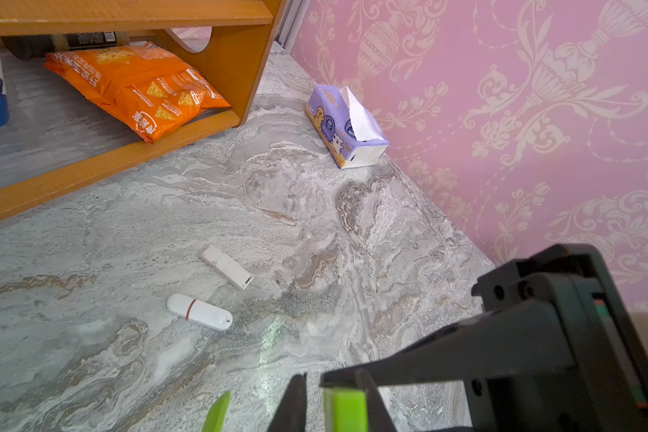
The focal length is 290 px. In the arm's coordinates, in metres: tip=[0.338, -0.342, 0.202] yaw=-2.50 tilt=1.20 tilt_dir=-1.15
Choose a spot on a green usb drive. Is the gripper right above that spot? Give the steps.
Green usb drive: pixel (345, 431)
Spot straight below the gripper: (218, 430)
Error right in the picture: about -0.009 m, ignoring height (the point only appears right of the landing spot because of the viewpoint)
Error up in the picture: about -0.013 m
Picture right, in the arm's axes = (cos(yaw), sin(yaw)) = (cos(-2.50), sin(-2.50)) = (-0.801, -0.598)
Picture up, in the arm's axes = (-sin(yaw), cos(yaw)) = (0.598, -0.801)
Move = error right * picture right + error up * picture up = -0.009 * (-0.801, -0.598) + (-0.013) * (0.598, -0.801) = (-0.001, 0.016) m
Target = tip + move = (0.338, -0.342) + (-0.001, 0.016) = (0.337, -0.326) m
Length of the move = sqrt((-0.001)^2 + 0.016^2) = 0.016 m
Lined up (within 0.02 m)? 0.016 < 0.02, so yes
